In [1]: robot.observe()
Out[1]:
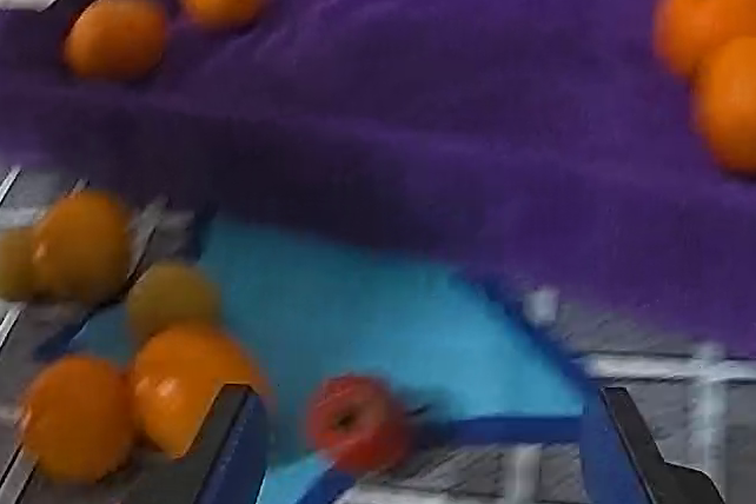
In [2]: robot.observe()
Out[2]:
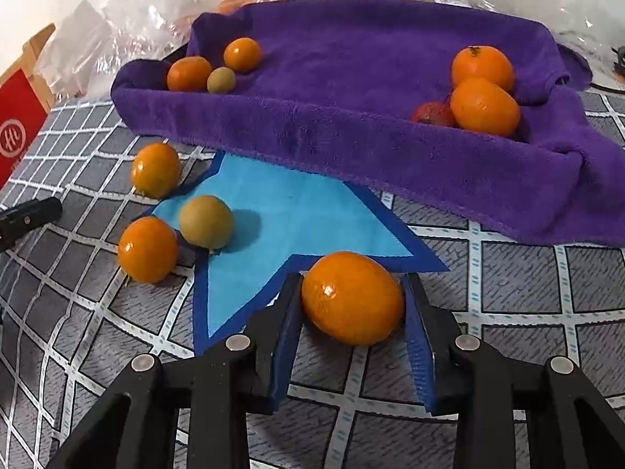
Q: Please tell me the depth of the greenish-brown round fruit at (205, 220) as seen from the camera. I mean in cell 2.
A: 134 mm
